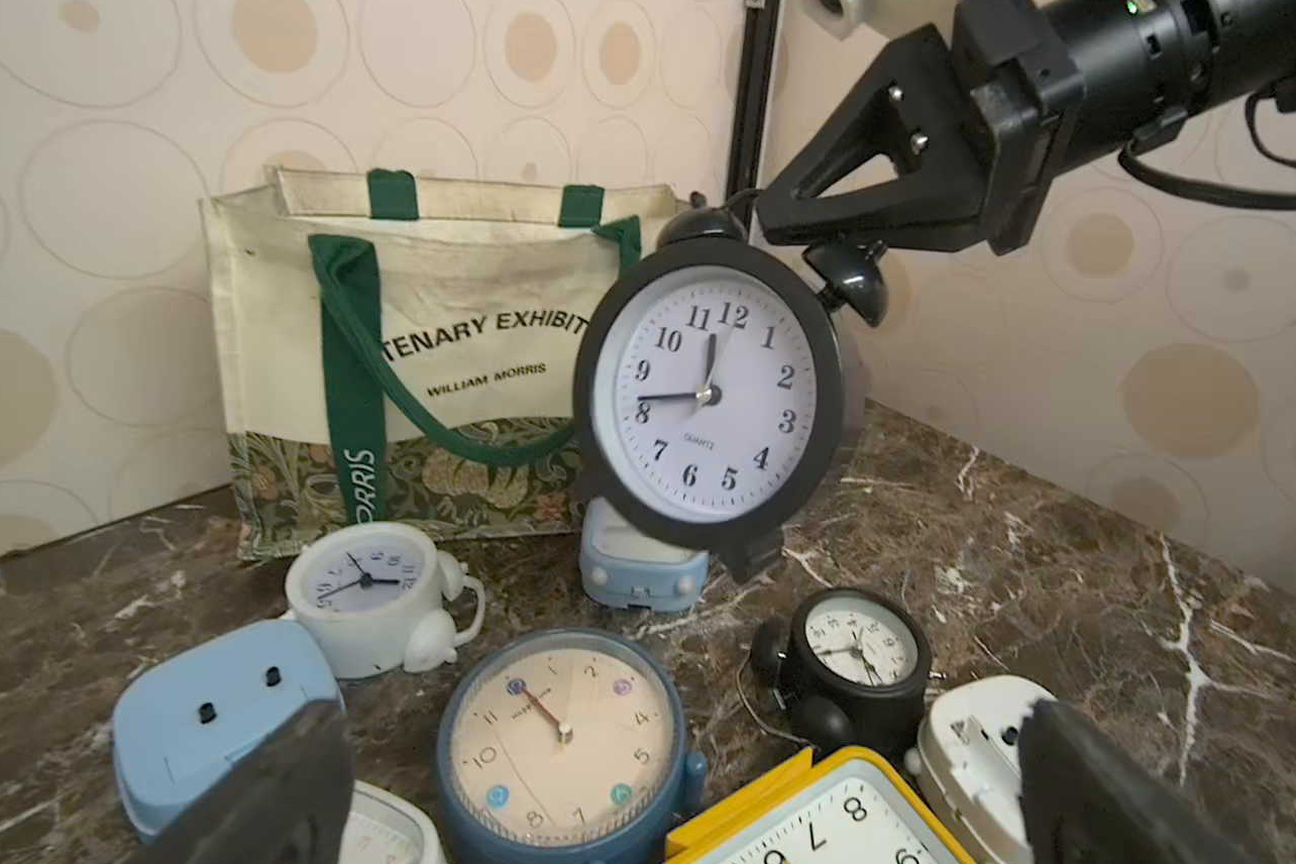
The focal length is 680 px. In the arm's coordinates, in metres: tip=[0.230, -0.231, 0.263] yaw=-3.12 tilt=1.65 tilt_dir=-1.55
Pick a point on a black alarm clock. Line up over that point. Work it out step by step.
Black alarm clock: pixel (712, 394)
Going straight down, the gripper lands: below the image
Error right in the image ≈ 0.011 m
Error up in the image ≈ 0.152 m
Image right, in the arm's axes = (cos(yaw), sin(yaw)) = (cos(-3.12), sin(-3.12)) = (-1.000, -0.022)
Image up, in the arm's axes = (-sin(yaw), cos(yaw)) = (0.022, -1.000)
Move = error right × image right + error up × image up = 0.011 × (-1.000, -0.022) + 0.152 × (0.022, -1.000) = (-0.008, -0.152) m
Target = tip + move = (0.230, -0.231) + (-0.008, -0.152) = (0.222, -0.383) m
Distance to move = √((-0.008)² + (-0.152)²) = 0.152 m
Lined up before the move (within 0.02 m)? 0.152 ≥ 0.02, so no
